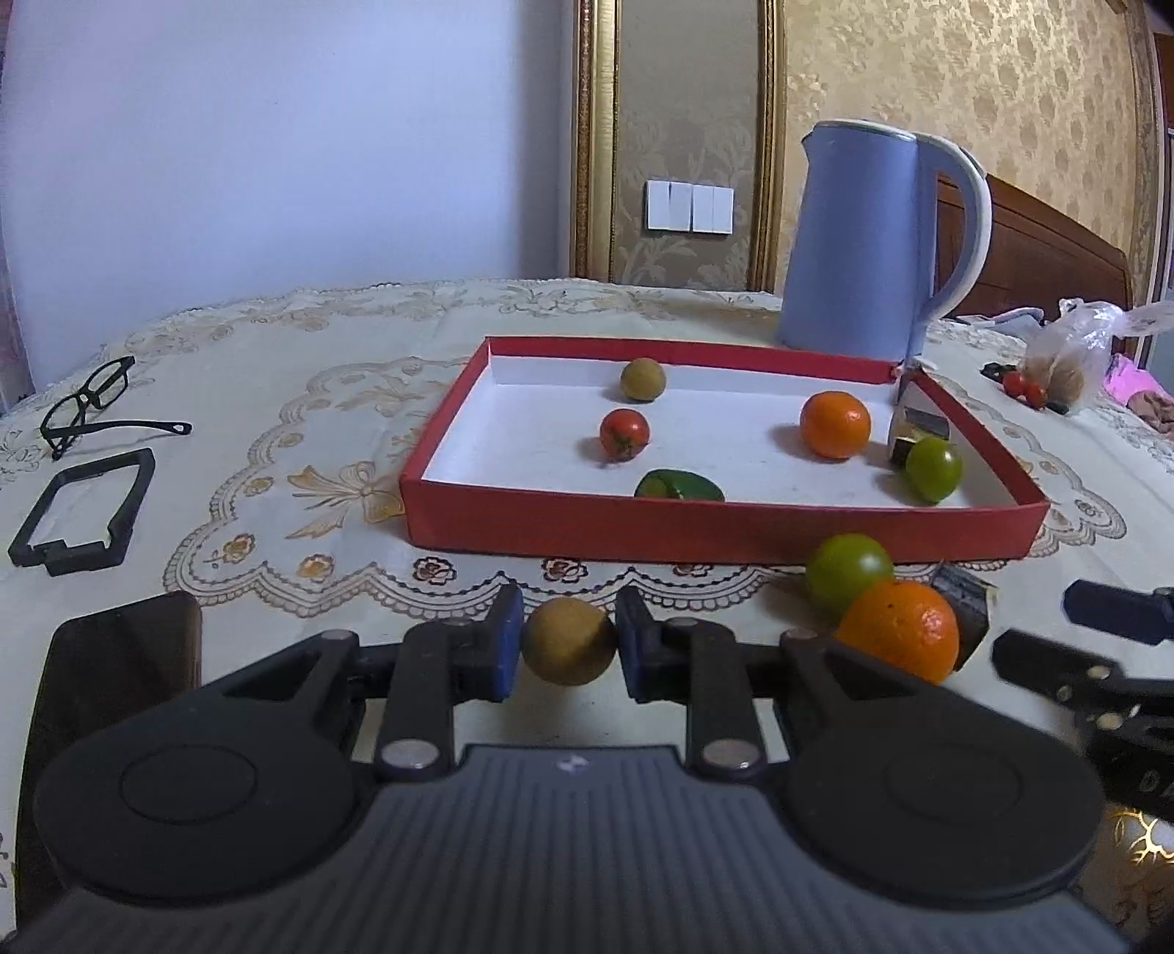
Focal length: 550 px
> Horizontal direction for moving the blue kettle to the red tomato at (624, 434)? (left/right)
Left.
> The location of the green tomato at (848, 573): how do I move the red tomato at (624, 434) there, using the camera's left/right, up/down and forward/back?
7.2cm to the right, 5.4cm down, 10.2cm back.
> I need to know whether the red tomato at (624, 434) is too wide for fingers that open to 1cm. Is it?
Yes.
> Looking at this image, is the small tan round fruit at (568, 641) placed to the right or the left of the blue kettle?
Left.
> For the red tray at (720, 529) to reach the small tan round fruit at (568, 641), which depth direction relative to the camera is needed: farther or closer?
Closer.
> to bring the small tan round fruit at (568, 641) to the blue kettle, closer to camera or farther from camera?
Farther.
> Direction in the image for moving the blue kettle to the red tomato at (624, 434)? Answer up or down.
Down.
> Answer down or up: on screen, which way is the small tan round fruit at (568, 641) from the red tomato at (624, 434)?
Down.
